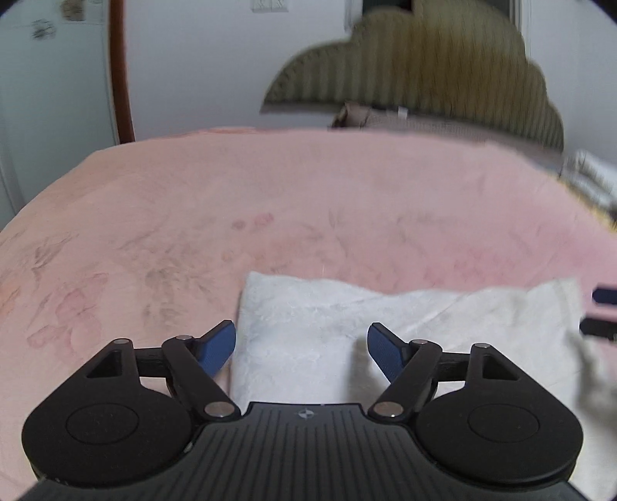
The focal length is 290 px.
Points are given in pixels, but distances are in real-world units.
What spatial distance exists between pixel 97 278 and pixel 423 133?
118.9 centimetres

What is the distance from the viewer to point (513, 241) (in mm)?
291

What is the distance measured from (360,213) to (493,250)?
0.16 m

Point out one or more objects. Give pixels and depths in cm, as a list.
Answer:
- white pants (347, 328): 17.0 cm
- pink bed (270, 200): 32.6 cm

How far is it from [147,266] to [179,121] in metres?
1.39

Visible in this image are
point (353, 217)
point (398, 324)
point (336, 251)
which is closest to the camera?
point (398, 324)

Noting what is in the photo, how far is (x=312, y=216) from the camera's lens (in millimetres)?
310

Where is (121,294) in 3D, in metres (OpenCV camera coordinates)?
(-0.148, 0.030, 0.193)

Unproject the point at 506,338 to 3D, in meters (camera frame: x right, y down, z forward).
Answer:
(0.149, 0.061, 0.169)

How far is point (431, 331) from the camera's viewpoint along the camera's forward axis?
0.17 meters

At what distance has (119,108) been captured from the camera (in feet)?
3.69

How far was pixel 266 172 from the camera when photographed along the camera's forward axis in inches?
15.37

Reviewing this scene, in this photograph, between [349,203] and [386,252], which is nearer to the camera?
[386,252]

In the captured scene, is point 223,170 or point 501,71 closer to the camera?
point 223,170

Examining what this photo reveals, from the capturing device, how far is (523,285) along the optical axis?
0.753 ft

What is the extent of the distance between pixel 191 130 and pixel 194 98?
0.585 feet

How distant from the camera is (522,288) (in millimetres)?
225

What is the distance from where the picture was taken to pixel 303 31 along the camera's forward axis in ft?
3.50
